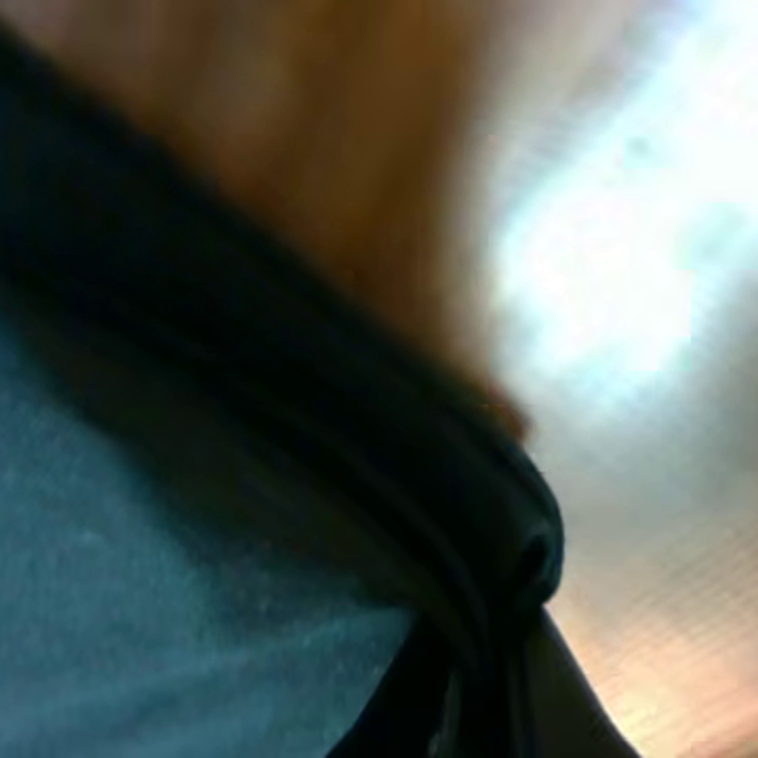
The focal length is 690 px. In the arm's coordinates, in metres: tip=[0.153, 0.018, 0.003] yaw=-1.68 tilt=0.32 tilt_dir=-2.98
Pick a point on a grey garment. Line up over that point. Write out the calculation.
Grey garment: at (74, 613)
Where the gripper would land: (474, 549)
Offset right in the picture ≈ -0.065 m
Offset up in the picture ≈ -0.013 m
Picture right, in the arm's axes = (cos(yaw), sin(yaw)) = (cos(-1.68), sin(-1.68)) = (-0.109, -0.994)
Picture up, in the arm's axes = (-sin(yaw), cos(yaw)) = (0.994, -0.109)
Move = offset right × picture right + offset up × picture up = -0.065 × (-0.109, -0.994) + (-0.013) × (0.994, -0.109) = (-0.006, 0.066) m
Goal = tip + move = (0.153, 0.018) + (-0.006, 0.066) = (0.147, 0.084) m
Length of the move = √((-0.006)² + 0.066²) = 0.066 m
Lined up already (within 0.02 m)? 0.066 ≥ 0.02, so no
